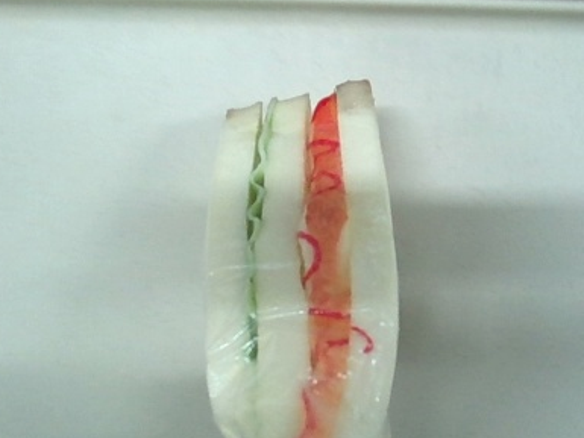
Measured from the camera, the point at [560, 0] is 8 inches away.
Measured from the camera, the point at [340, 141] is 6 inches away.
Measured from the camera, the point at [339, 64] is 9 inches away.
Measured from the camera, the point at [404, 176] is 9 inches away.
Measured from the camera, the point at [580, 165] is 9 inches away.
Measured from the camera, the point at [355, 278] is 5 inches away.
